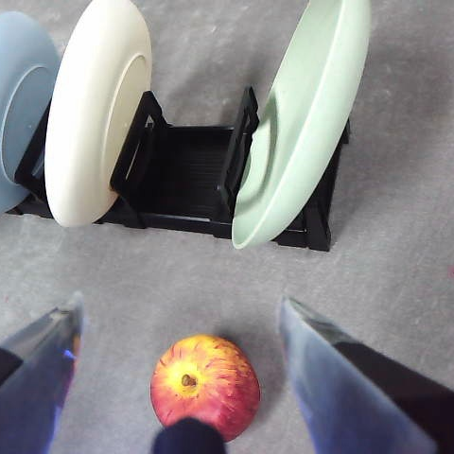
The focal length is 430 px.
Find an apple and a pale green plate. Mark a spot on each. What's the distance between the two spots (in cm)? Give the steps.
Apple: pixel (205, 382), depth ≈ 27.1 cm
Pale green plate: pixel (312, 95), depth ≈ 21.5 cm
Difference in the image plane ≈ 17.3 cm
Depth difference = 27.1 − 21.5 = 5.6 cm
Straight-line distance = √(difference in the image plane² + depth difference²) = √(17.3² + 5.6²) = 18.2 cm
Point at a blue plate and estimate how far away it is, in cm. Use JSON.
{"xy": [6, 76], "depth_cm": 35.8}
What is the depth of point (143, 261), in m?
0.406
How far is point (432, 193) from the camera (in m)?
0.334
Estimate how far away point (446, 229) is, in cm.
31.8
